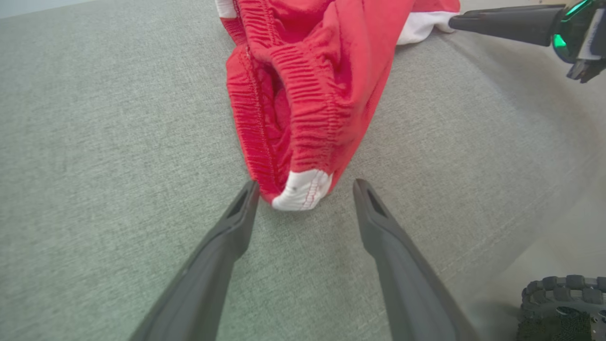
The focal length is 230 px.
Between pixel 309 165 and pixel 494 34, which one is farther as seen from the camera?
pixel 494 34

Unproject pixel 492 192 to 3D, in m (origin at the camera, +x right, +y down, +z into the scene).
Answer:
(0.122, 0.007, 0.145)

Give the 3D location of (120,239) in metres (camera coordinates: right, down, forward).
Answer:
(-0.085, 0.027, 0.105)

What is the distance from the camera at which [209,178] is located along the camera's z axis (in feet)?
0.405

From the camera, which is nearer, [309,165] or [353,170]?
[309,165]

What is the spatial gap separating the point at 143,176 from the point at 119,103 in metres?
0.061

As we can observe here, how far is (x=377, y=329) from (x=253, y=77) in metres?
0.139

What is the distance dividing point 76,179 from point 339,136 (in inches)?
5.40

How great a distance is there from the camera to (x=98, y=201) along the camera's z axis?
0.112 meters

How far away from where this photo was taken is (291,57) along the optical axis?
0.103 meters

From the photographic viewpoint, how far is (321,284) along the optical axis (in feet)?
0.361

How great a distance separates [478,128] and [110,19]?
0.324 meters

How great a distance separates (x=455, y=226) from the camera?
13.1 cm

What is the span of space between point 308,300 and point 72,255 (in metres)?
0.110

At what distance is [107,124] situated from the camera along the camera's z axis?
0.133m

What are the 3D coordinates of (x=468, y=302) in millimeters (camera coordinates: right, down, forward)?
(87, 63, 117)

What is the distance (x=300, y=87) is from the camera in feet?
0.309

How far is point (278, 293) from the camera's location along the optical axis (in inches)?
4.18

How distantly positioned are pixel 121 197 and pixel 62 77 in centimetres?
11.7

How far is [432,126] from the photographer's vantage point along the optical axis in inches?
6.44

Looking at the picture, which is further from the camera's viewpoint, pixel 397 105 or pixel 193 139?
pixel 397 105

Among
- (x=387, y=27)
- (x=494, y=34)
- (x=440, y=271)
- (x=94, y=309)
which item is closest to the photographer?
(x=94, y=309)

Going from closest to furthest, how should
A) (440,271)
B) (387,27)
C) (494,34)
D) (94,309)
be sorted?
(94,309) < (440,271) < (387,27) < (494,34)
